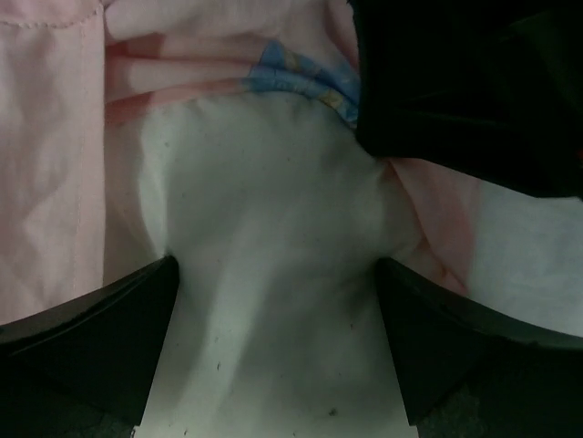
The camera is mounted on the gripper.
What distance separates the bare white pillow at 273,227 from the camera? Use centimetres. 13.9 centimetres.
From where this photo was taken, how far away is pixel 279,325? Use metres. 0.141 metres.
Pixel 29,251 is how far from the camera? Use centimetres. 15.3 centimetres.
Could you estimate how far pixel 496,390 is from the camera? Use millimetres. 63 millimetres.
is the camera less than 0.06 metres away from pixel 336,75 No.
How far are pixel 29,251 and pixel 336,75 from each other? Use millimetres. 151 millimetres.
